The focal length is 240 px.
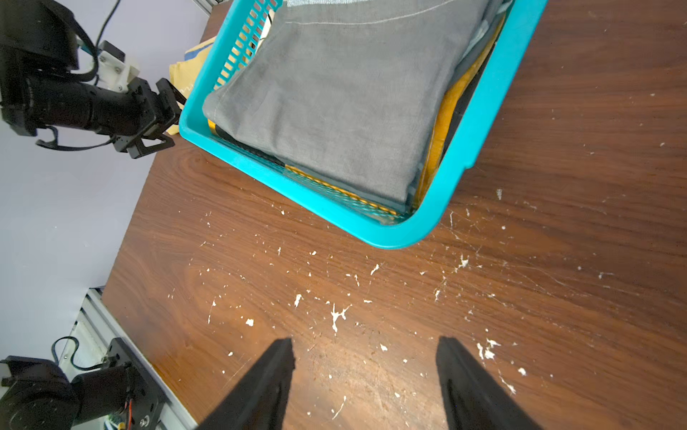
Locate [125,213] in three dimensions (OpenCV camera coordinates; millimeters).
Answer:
(-521, -5, 564)

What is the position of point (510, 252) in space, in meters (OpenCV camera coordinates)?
(0.140, 0.029, 0.207)

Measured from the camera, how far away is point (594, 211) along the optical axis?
0.19m

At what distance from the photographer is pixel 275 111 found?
0.832ft

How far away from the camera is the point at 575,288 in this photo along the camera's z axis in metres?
0.18

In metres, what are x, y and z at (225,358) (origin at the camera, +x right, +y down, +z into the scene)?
(-0.164, 0.179, 0.324)

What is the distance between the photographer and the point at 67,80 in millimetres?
303

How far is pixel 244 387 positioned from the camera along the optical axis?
0.07 m

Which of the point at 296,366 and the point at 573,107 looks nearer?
the point at 573,107

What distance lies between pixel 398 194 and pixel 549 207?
0.13 metres

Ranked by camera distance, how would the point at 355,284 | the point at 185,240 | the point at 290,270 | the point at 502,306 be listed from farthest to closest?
the point at 185,240 > the point at 290,270 > the point at 355,284 > the point at 502,306

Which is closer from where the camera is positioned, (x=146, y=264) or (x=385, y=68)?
(x=385, y=68)

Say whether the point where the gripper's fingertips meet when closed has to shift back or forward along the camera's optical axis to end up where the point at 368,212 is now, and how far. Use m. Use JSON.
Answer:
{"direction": "forward", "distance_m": 0.084}

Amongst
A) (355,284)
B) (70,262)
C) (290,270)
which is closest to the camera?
(355,284)

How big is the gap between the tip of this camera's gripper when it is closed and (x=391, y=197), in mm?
117

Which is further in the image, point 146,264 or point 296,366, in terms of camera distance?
point 146,264

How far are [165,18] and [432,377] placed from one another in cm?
81.8

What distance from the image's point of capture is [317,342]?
268mm

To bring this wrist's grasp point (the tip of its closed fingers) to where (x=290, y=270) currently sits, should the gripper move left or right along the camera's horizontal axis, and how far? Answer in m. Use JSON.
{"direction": "left", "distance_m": 0.074}

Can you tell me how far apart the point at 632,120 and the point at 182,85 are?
28.08 inches

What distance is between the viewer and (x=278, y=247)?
1.077 feet

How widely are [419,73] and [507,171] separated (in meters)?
0.12

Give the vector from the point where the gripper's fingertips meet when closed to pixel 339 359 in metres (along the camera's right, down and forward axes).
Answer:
(-0.008, 0.090, 0.157)

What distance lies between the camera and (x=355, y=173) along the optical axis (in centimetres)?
20.0

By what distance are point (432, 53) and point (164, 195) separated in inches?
22.24

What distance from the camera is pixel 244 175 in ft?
1.32

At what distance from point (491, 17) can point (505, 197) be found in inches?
5.40
